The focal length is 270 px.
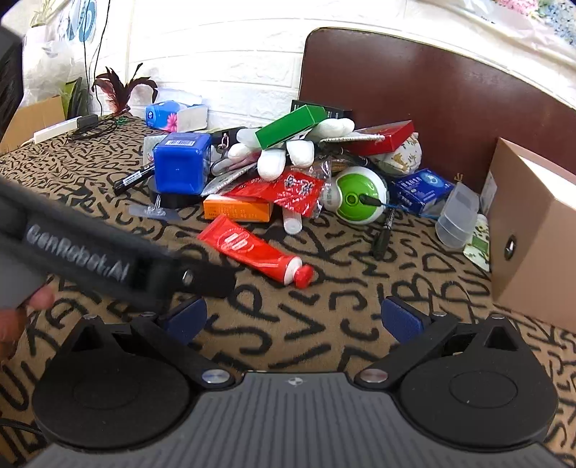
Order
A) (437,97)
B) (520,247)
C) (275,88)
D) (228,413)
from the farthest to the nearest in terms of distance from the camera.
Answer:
(275,88) > (437,97) > (520,247) > (228,413)

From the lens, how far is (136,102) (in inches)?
26.29

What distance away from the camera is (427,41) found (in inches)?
13.01

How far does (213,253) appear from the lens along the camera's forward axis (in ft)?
0.720

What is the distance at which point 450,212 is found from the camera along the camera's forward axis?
0.271 m

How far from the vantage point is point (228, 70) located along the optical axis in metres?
0.517

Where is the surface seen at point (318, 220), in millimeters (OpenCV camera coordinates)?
(24, -15, 278)

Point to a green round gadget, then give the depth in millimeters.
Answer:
(358, 190), 264 millimeters

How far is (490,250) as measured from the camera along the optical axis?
265 mm

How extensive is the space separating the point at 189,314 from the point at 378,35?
1.596 ft

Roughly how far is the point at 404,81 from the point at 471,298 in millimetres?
358

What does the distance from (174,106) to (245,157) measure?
0.416 m

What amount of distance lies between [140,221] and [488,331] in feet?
0.940

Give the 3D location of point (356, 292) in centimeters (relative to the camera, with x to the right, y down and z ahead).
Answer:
(4.6, 4.4, 20.0)

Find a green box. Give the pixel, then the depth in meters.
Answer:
(292, 125), 0.236 meters

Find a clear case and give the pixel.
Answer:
(457, 216)

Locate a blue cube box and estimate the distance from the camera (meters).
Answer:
(182, 162), 0.251 meters

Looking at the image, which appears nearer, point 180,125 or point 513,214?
point 513,214

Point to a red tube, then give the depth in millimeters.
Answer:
(252, 248), 217 millimeters

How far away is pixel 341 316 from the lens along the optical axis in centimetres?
17.9

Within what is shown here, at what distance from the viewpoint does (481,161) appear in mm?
363

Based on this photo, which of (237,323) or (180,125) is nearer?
(237,323)

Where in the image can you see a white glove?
(271, 164)
